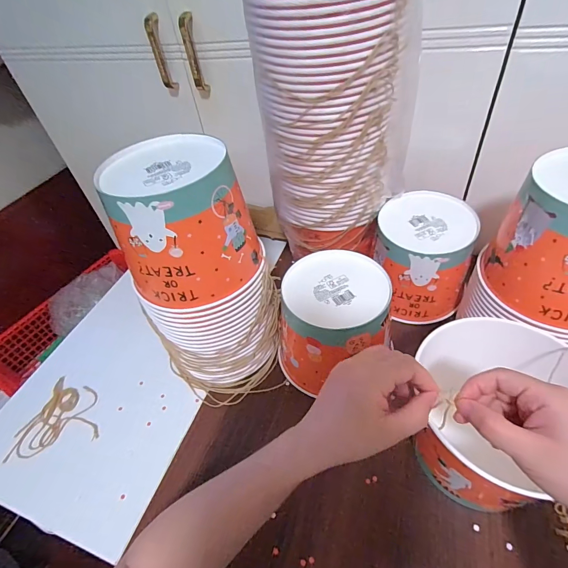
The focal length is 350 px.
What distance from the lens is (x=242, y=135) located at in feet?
2.19

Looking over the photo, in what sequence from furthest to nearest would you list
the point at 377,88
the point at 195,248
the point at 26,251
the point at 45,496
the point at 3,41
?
the point at 26,251, the point at 3,41, the point at 45,496, the point at 377,88, the point at 195,248

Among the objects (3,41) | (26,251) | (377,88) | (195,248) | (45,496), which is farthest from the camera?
(26,251)

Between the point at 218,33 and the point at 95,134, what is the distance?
2.167ft

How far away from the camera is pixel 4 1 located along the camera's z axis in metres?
0.79

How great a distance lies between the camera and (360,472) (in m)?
0.40

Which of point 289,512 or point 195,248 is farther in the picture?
point 289,512

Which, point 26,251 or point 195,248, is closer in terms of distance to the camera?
point 195,248

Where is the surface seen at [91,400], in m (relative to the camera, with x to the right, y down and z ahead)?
(-0.277, 0.167, 0.498)

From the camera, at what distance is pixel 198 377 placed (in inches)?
19.30

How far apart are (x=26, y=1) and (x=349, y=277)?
103.9 centimetres

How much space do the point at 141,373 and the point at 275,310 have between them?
0.23 m

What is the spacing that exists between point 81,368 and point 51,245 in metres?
0.67

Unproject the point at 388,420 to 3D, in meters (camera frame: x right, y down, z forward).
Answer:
(0.078, 0.102, 0.258)

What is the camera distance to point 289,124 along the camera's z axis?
403 millimetres

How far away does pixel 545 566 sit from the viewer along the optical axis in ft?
1.07

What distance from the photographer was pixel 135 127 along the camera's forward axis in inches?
46.17

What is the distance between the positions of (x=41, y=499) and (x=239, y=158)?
612 mm

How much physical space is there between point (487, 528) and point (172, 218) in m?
0.44

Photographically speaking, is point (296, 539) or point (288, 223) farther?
point (288, 223)

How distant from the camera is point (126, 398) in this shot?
1.617ft

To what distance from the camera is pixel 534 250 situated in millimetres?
350

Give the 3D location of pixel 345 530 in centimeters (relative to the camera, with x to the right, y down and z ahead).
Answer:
(6.4, 25.9, 36.3)
